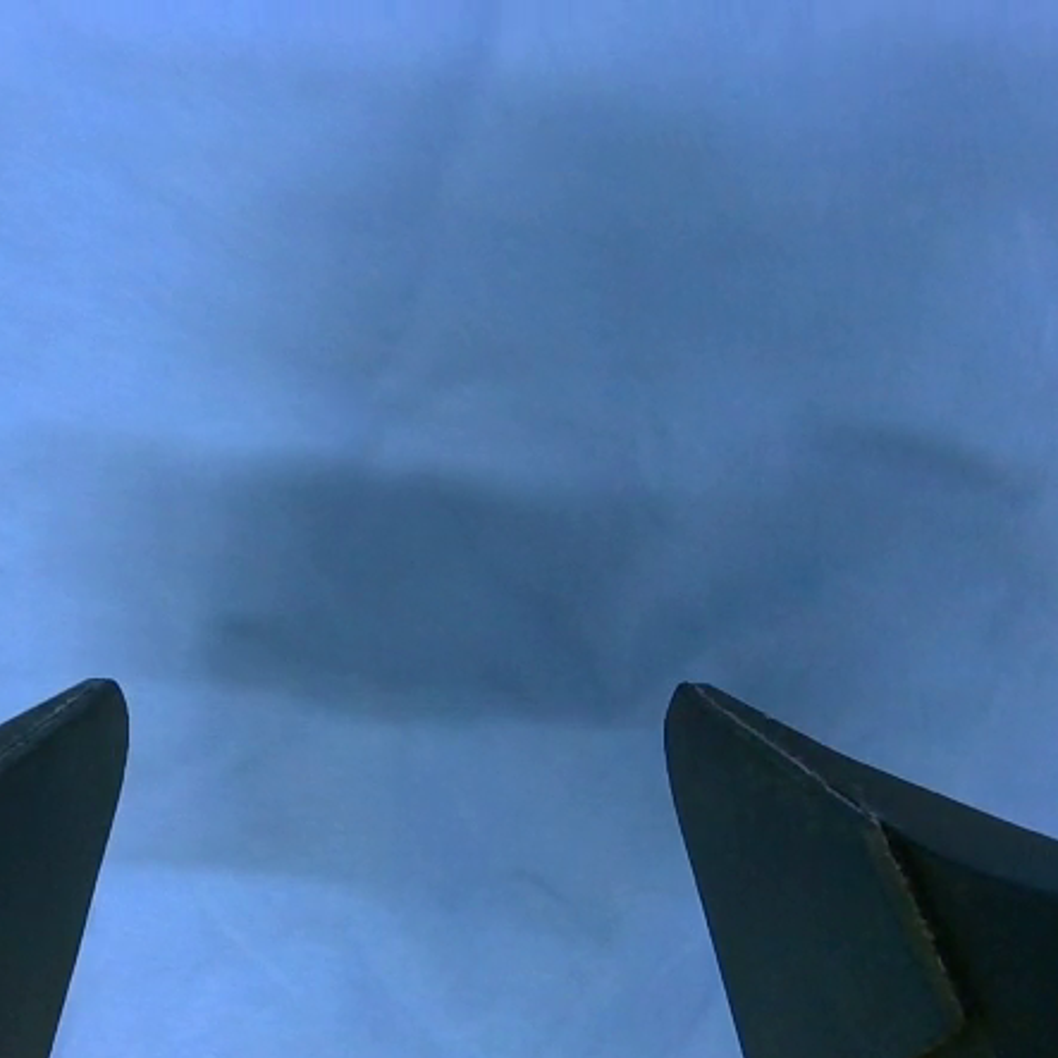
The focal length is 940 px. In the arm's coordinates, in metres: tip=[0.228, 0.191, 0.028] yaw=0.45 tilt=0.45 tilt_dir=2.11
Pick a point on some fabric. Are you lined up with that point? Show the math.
Fabric: at (426, 383)
Spot straight below the gripper: (385, 618)
Error right in the image: about 0.007 m
Error up in the image: about 0.043 m
Image right, in the arm's axes = (cos(yaw), sin(yaw)) = (cos(0.45), sin(0.45)) = (0.900, 0.435)
Image up, in the arm's axes = (-sin(yaw), cos(yaw)) = (-0.435, 0.900)
Move = error right * image right + error up * image up = 0.007 * (0.900, 0.435) + 0.043 * (-0.435, 0.900) = (-0.012, 0.042) m
Target = tip + move = (0.228, 0.191) + (-0.012, 0.042) = (0.216, 0.233) m
Length of the move = sqrt((-0.012)^2 + 0.042^2) = 0.044 m
Lined up (within 0.02 m)? 0.044 >= 0.02, so no
